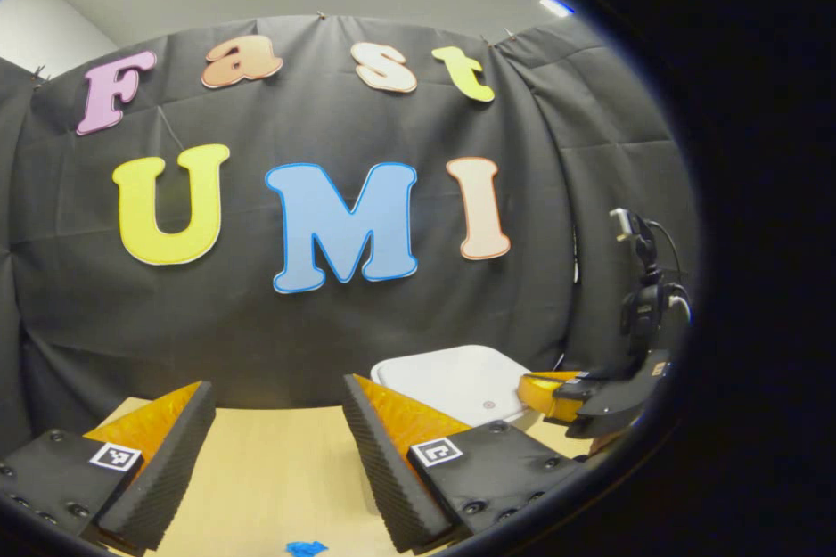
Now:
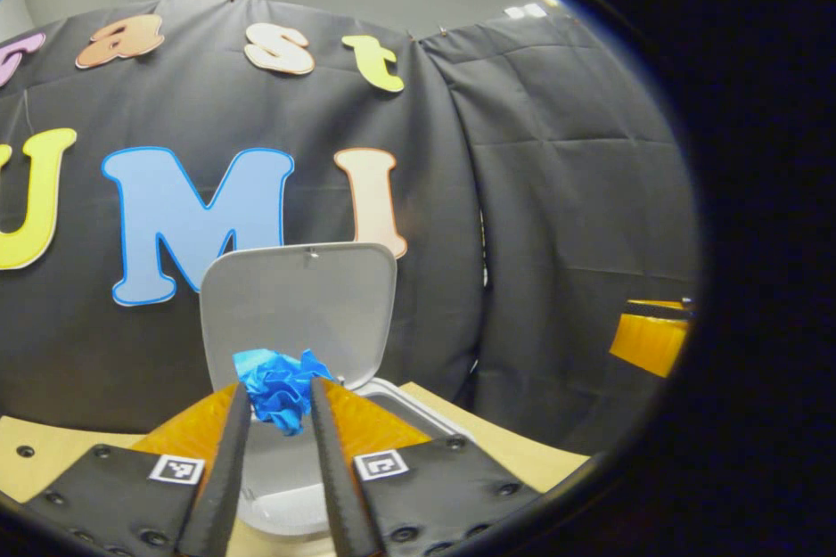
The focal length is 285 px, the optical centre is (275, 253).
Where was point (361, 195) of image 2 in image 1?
[471, 200]
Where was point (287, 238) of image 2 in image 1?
[413, 238]
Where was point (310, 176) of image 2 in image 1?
[428, 184]
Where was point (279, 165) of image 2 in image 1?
[405, 176]
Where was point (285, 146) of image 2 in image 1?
[407, 159]
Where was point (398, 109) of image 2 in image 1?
[493, 117]
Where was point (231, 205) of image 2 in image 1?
[370, 211]
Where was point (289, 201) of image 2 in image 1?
[413, 207]
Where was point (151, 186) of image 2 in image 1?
[307, 196]
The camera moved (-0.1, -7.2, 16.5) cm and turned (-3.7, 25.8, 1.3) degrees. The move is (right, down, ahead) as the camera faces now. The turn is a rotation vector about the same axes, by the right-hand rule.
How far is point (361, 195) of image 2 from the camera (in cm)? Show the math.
Same point in image 1: (471, 200)
Lens distortion: too large to triangulate
Depth: about 64.5 cm
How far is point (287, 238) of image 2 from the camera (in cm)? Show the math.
Same point in image 1: (413, 238)
Lens distortion: too large to triangulate
Depth: about 60.7 cm
